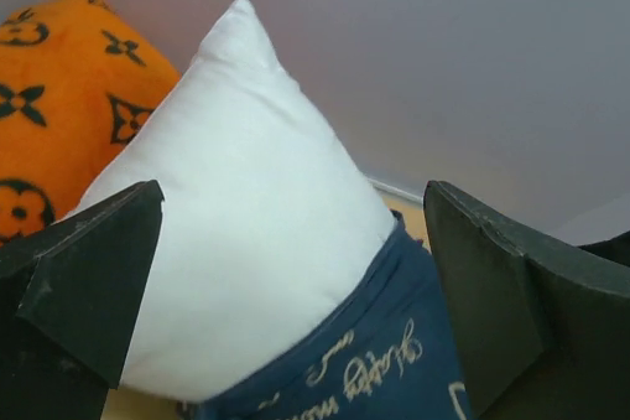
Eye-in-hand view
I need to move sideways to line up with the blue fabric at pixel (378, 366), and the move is 0.062 m to the right.
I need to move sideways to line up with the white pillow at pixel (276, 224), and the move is 0.021 m to the left.
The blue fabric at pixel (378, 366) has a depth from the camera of 0.405 m.
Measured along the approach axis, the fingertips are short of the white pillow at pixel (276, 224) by 0.101 m.
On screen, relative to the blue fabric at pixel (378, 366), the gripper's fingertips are higher.
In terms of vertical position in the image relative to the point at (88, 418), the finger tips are further up.
